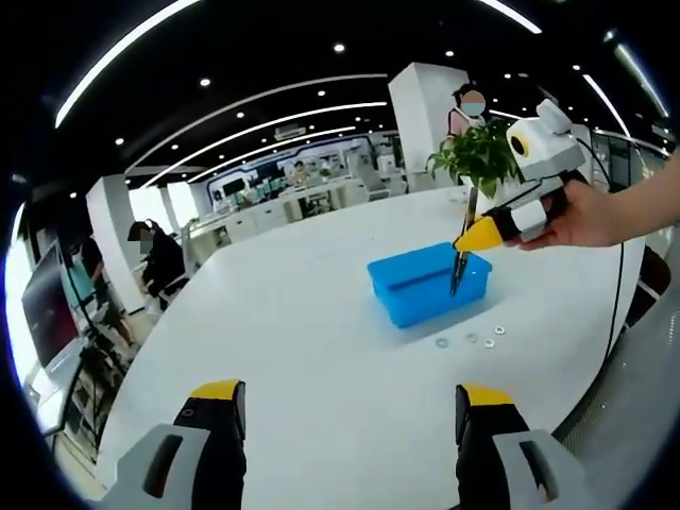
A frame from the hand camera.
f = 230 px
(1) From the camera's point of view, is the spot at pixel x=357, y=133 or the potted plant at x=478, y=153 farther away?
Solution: The spot at pixel x=357, y=133.
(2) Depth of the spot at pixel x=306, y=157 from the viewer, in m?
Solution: 4.824 m.
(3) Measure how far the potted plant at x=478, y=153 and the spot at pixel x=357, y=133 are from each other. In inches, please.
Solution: 211.9 in.
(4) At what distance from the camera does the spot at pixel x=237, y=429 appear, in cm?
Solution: 6.4 cm.
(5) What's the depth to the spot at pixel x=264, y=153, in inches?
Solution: 183.4 in.
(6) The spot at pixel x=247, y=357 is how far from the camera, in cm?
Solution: 30.2 cm.
